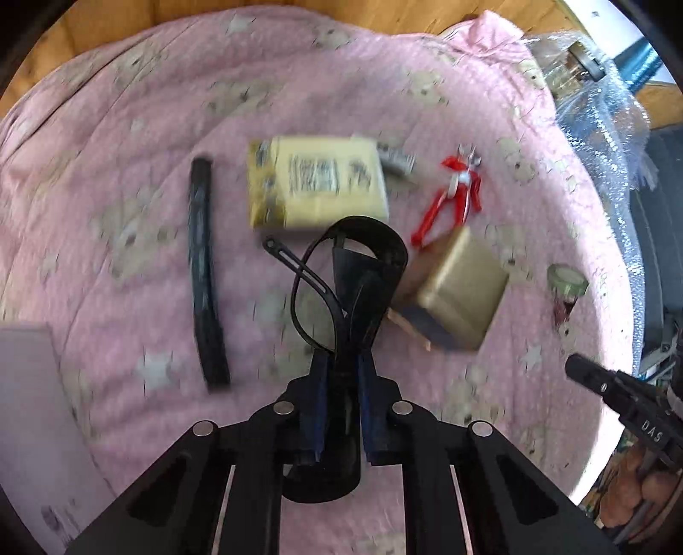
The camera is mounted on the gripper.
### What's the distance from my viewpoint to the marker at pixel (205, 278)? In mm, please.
133 mm, roughly.

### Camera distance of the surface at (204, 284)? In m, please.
0.132 m from the camera.

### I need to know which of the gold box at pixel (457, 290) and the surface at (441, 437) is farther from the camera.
I'd go with the gold box at pixel (457, 290).

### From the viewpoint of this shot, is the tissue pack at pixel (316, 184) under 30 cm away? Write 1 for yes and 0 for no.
1

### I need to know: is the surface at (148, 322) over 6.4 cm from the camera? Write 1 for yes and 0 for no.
1

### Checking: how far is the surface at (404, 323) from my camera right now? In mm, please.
Close to 139 mm.

